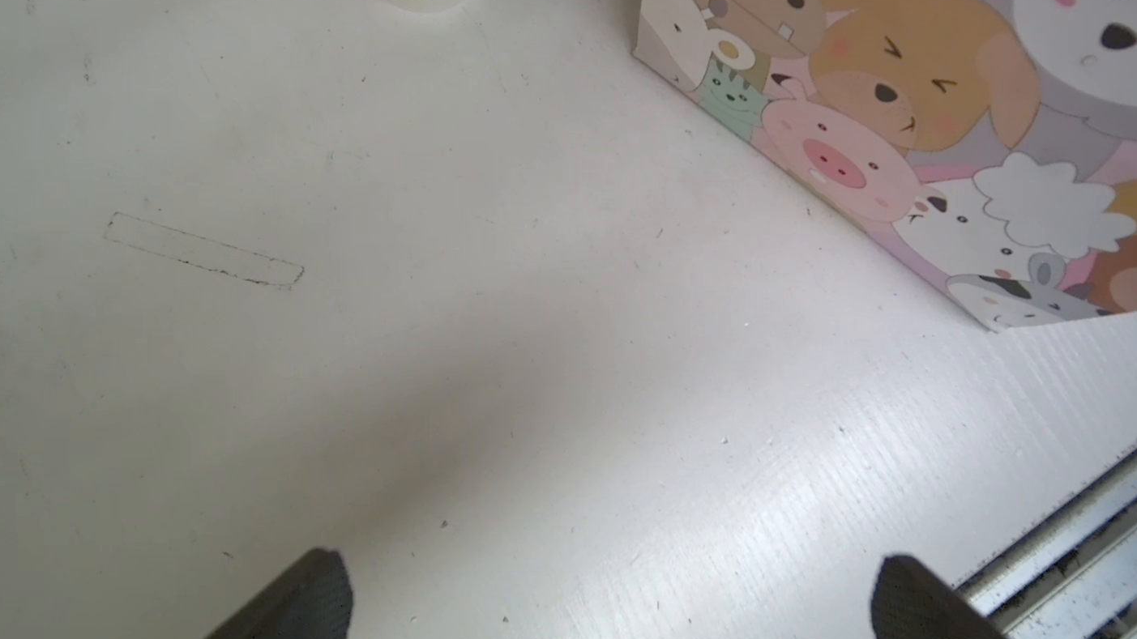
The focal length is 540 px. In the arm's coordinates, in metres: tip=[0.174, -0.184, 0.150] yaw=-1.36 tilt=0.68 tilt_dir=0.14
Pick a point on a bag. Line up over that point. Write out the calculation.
Bag: pixel (1016, 45)
Where the gripper would land: (589, 479)
Gap right in the picture ≈ 0.105 m
Gap up in the picture ≈ 0.112 m
Picture right, in the arm's axes = (cos(yaw), sin(yaw)) = (cos(-1.36), sin(-1.36)) = (0.209, -0.978)
Picture up, in the arm's axes = (-sin(yaw), cos(yaw)) = (0.978, 0.209)
Move = gap right × picture right + gap up × picture up = 0.105 × (0.209, -0.978) + 0.112 × (0.978, 0.209) = (0.131, -0.079) m
New position = tip + move = (0.174, -0.184) + (0.131, -0.079) = (0.305, -0.263) m
Length of the move = √(0.131² + (-0.079)²) = 0.153 m
Already lined up (within 0.02 m)? 0.153 ≥ 0.02, so no
